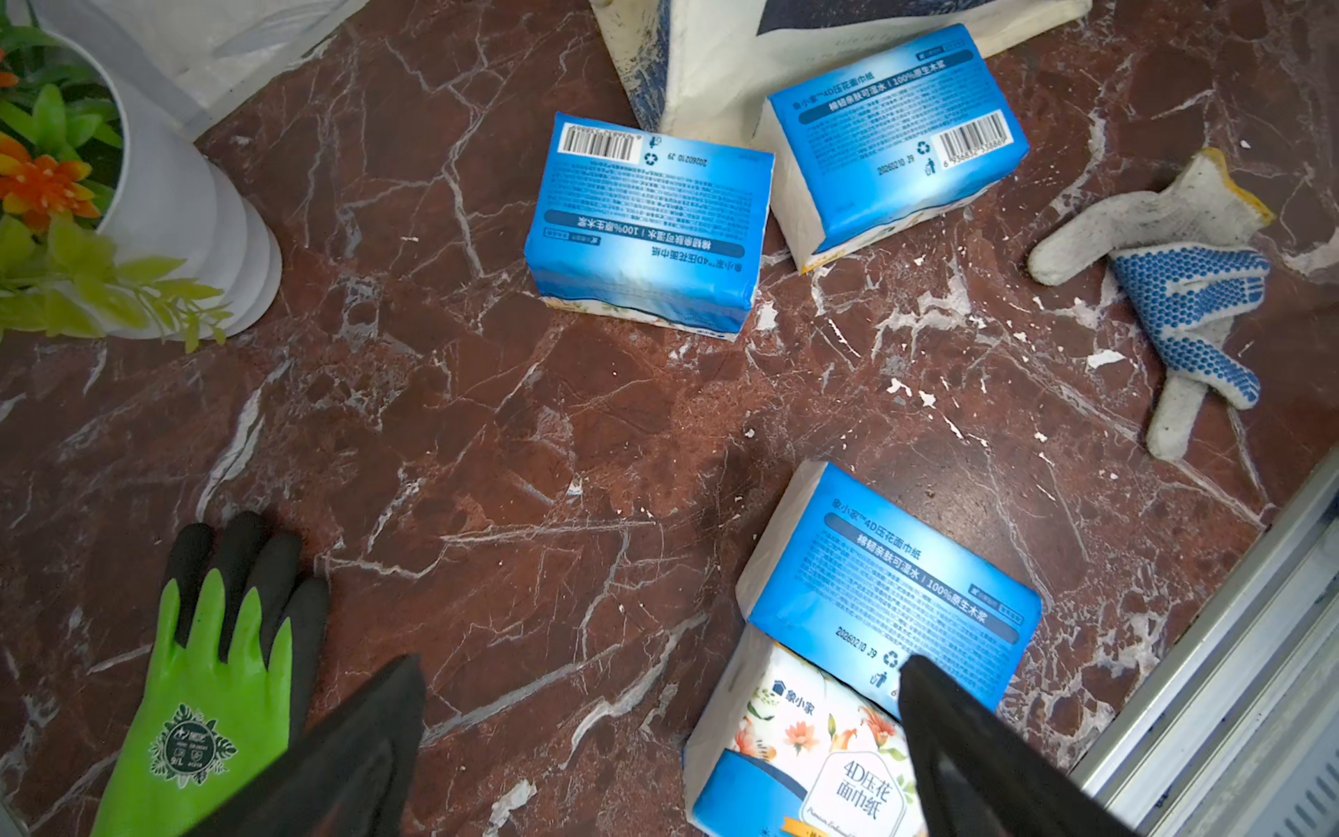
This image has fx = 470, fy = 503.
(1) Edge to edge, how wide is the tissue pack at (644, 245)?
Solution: 12.7 centimetres
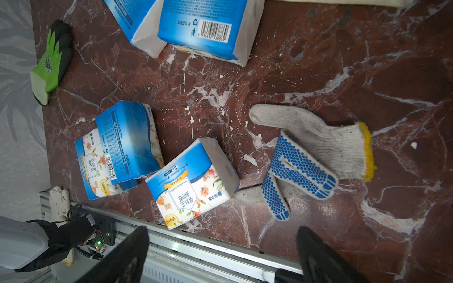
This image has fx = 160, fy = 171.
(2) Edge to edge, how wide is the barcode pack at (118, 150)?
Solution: 18.1 centimetres
